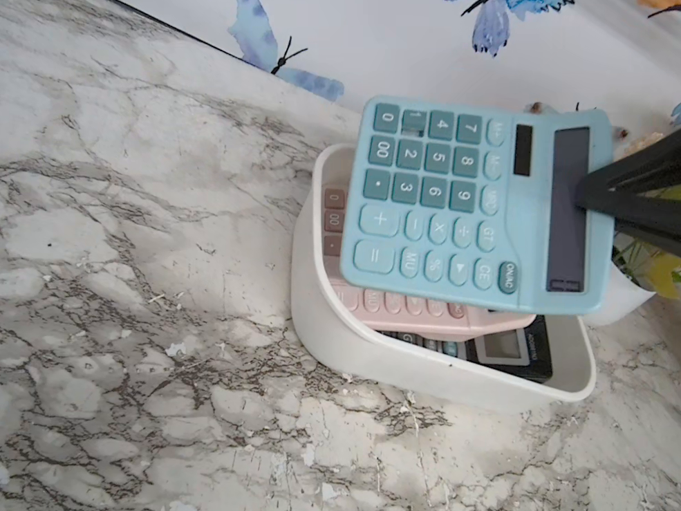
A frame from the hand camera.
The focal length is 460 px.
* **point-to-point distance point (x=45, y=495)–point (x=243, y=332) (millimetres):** 140
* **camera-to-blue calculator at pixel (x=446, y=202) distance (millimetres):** 262
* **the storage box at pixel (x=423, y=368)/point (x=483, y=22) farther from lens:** point (x=483, y=22)
